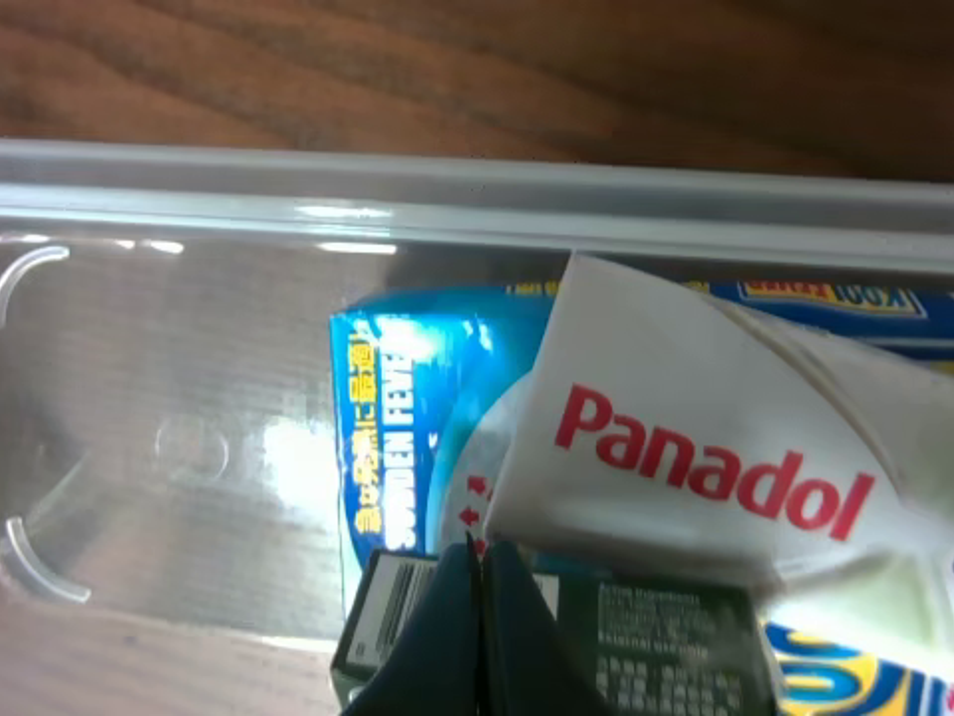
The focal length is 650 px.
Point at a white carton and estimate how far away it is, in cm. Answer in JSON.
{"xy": [744, 450], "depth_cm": 10.4}
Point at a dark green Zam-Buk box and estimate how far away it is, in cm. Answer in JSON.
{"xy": [664, 637], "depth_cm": 10.1}
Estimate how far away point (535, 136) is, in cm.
14.9
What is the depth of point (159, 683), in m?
0.188
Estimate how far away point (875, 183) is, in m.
0.143
